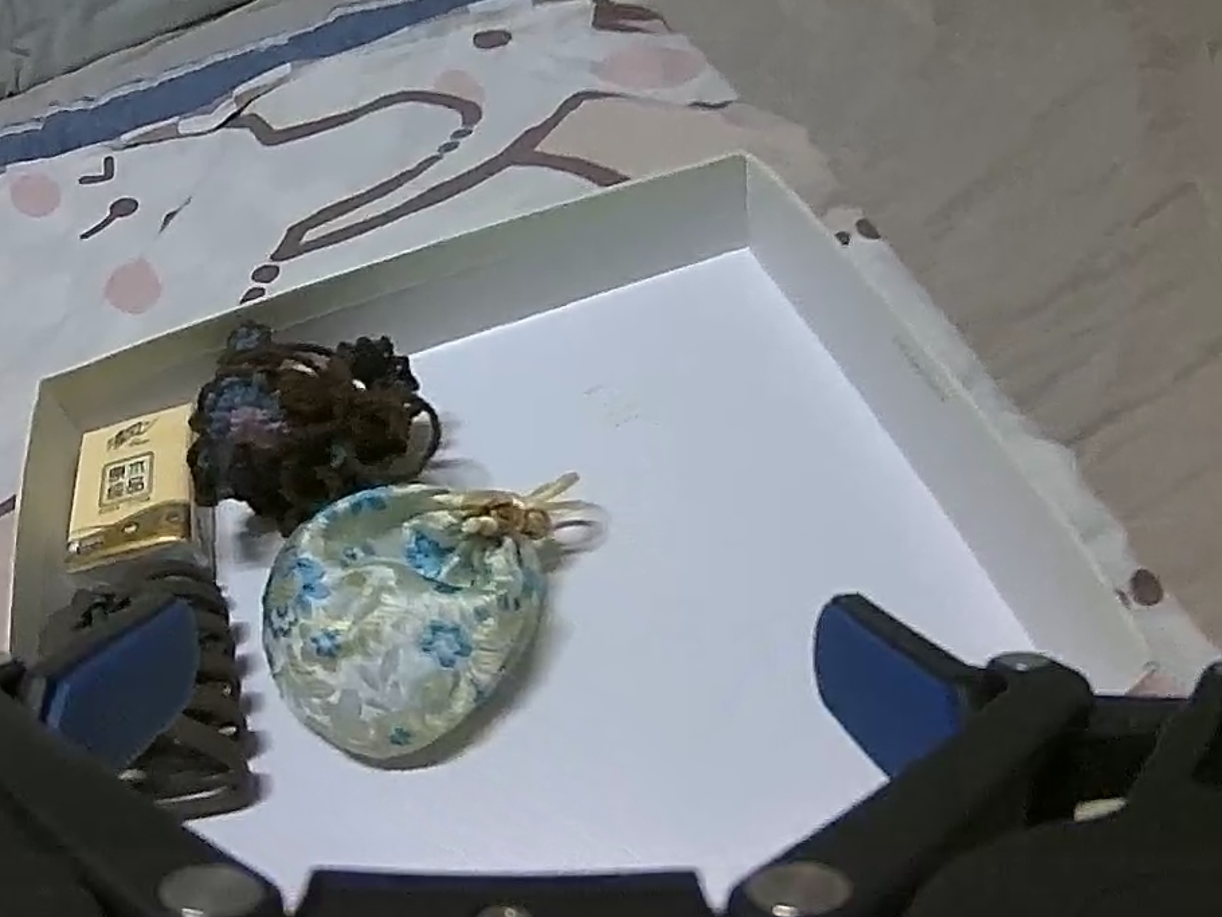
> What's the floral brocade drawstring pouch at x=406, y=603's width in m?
0.089 m
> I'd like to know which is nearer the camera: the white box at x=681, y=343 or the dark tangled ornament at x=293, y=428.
the dark tangled ornament
